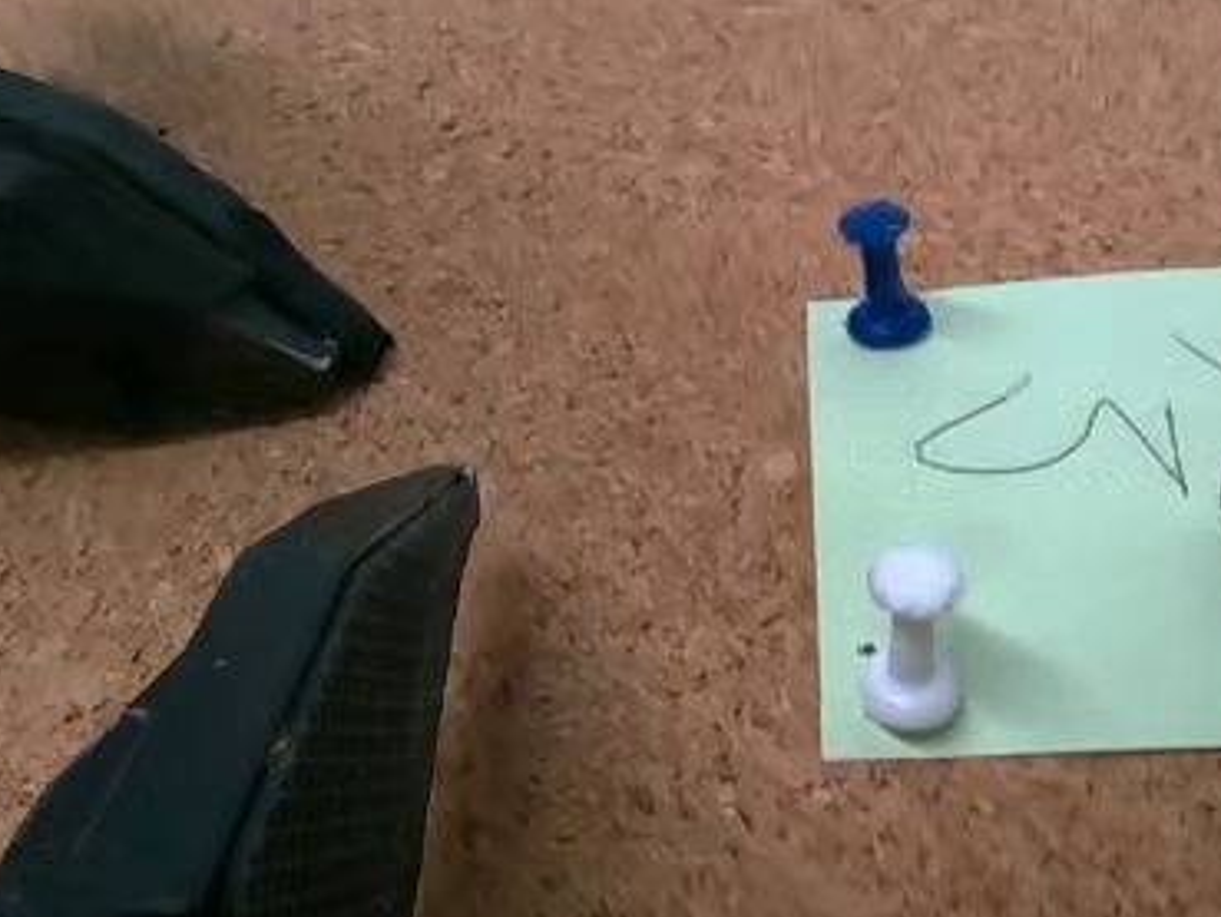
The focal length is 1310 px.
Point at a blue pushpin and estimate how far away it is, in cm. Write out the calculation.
Pixel: (881, 279)
Opposite edges: (877, 199), (892, 350)
Size in the image = √((892 - 877)² + (350 - 199)²) = 152 px
True size ≈ 1.5 cm
Distance from the camera = focal length × true size / size in the image = 1310 × 1.5 / 152 = 12.9 cm
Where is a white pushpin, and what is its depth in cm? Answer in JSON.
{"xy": [914, 640], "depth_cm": 9.4}
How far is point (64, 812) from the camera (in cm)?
6.4
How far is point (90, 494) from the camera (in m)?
0.12
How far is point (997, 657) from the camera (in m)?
0.10
